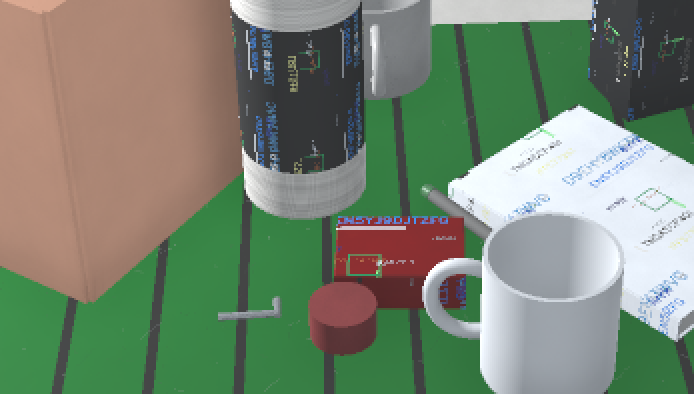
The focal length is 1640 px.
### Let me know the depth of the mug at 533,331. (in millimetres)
Roughly 967 millimetres from the viewpoint.

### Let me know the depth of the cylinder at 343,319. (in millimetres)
Roughly 1040 millimetres from the viewpoint.

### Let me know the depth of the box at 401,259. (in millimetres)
Roughly 1077 millimetres from the viewpoint.

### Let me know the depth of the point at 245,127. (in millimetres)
Roughly 1140 millimetres from the viewpoint.

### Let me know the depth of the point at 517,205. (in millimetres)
Roughly 1137 millimetres from the viewpoint.

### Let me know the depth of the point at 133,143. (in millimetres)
Roughly 1076 millimetres from the viewpoint.

